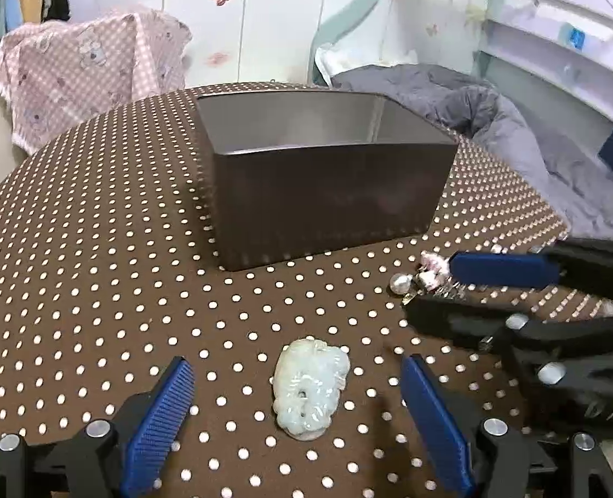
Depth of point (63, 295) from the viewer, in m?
~0.146 meters
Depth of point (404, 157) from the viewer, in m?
~0.170 meters
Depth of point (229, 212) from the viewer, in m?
~0.152 meters
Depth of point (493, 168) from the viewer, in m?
~0.340 meters
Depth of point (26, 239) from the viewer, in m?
~0.174 meters
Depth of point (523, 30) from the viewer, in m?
~1.343 meters
